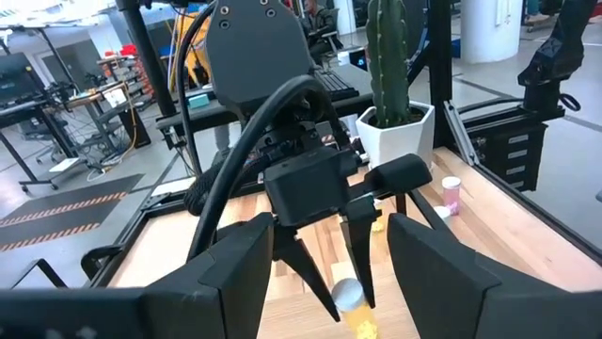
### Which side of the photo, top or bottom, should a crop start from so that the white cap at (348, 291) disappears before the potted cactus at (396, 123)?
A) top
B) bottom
B)

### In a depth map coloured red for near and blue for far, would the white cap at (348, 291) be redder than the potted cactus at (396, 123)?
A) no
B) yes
B)

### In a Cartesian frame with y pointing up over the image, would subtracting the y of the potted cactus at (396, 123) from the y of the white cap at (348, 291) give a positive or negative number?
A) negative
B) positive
A)

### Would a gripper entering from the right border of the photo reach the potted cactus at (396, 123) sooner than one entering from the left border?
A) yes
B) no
A)

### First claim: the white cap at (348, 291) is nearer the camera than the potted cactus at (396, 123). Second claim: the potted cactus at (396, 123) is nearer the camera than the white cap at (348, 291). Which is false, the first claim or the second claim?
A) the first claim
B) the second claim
B)

